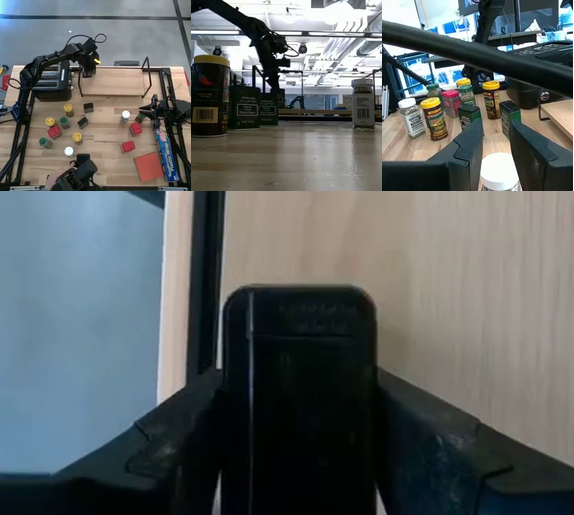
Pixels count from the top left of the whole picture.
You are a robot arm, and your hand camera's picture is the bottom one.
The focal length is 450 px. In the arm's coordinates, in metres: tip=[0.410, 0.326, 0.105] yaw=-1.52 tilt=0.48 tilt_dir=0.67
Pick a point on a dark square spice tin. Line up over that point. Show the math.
Dark square spice tin: at (299, 419)
Spot straight below the gripper: (295, 386)
Offset right in the picture ≈ 0.005 m
Offset up in the picture ≈ -0.003 m
Picture right, in the arm's axes = (cos(yaw), sin(yaw)) = (cos(-1.52), sin(-1.52)) = (0.051, -0.999)
Picture up, in the arm's axes = (-sin(yaw), cos(yaw)) = (0.999, 0.051)
Move = offset right × picture right + offset up × picture up = 0.005 × (0.051, -0.999) + (-0.003) × (0.999, 0.051) = (-0.003, -0.005) m
New position = tip + move = (0.410, 0.326) + (-0.003, -0.005) = (0.407, 0.321) m
Distance to move = √((-0.003)² + (-0.005)²) = 0.006 m
Lined up already (within 0.02 m)? 0.006 < 0.02, so yes
